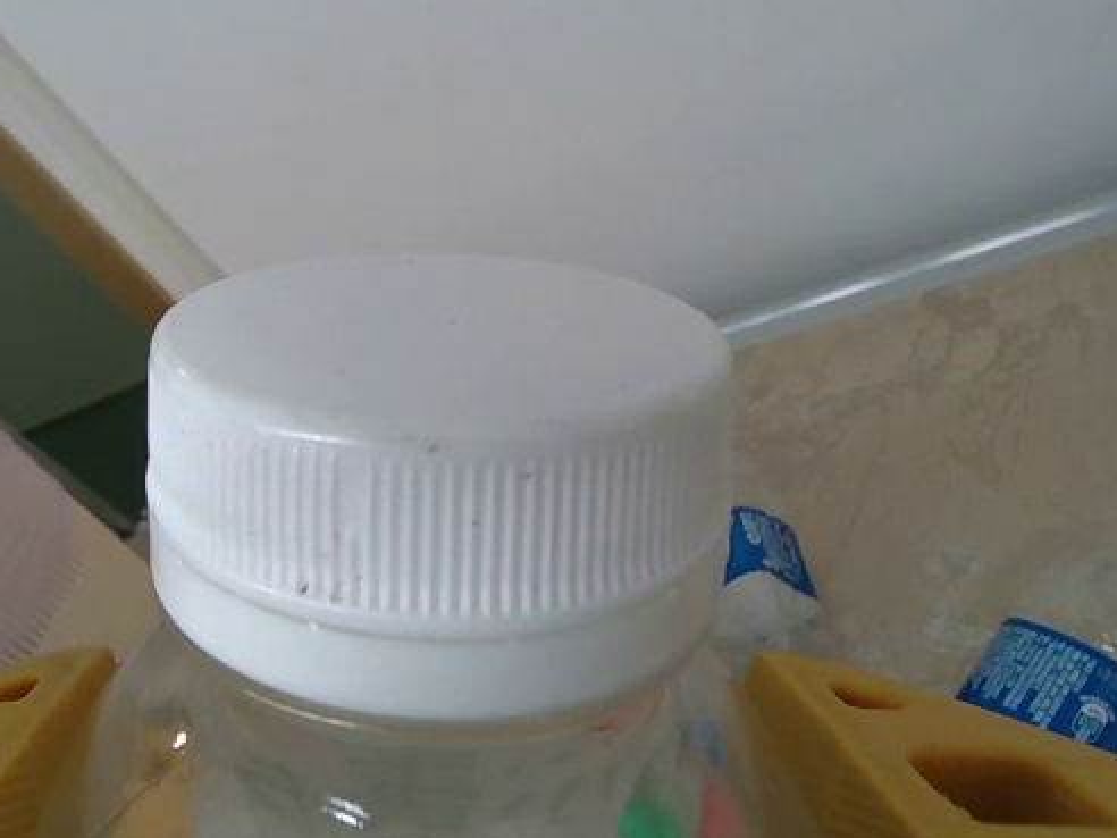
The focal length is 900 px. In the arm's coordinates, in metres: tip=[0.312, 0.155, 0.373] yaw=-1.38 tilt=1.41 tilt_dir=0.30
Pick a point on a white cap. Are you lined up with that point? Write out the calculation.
White cap: pixel (439, 475)
Spot straight below the gripper: (437, 696)
Offset right in the picture ≈ 0.024 m
Offset up in the picture ≈ -0.010 m (measured parallel to the ground, though from here the point appears above the landing spot)
Picture right, in the arm's axes = (cos(yaw), sin(yaw)) = (cos(-1.38), sin(-1.38)) = (0.190, -0.982)
Picture up, in the arm's axes = (-sin(yaw), cos(yaw)) = (0.982, 0.190)
Move = offset right · picture right + offset up · picture up = 0.024 · (0.190, -0.982) + (-0.010) · (0.982, 0.190) = (-0.005, -0.025) m
Goal = tip + move = (0.312, 0.155) + (-0.005, -0.025) = (0.307, 0.130) m
Distance to move = √((-0.005)² + (-0.025)²) = 0.025 m
Lined up (within 0.02 m)? 0.025 ≥ 0.02, so no
